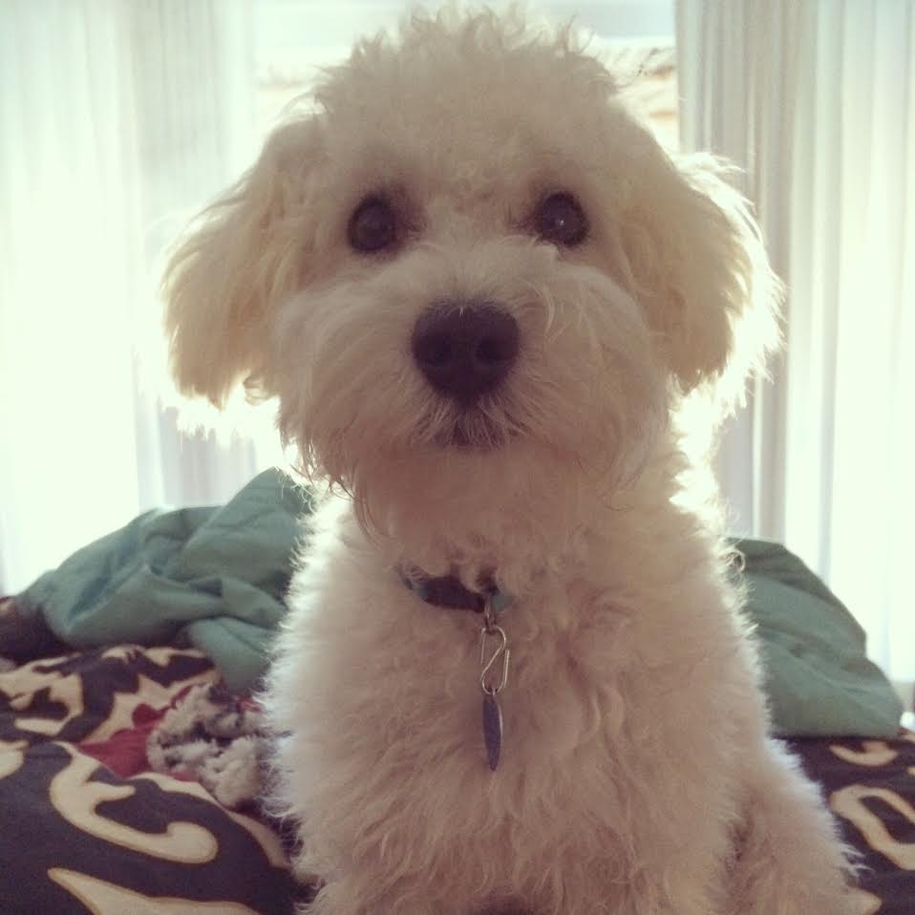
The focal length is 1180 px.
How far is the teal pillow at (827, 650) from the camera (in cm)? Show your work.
Endpoints: (778, 543), (821, 738)
Real size ~ 9.4 cm
Apparent size = sqrt((821 - 778)**2 + (738 - 543)**2) = 200 px
Distance = focal length * real size / apparent size = 1180 * 9.4 / 200 = 55.5 cm
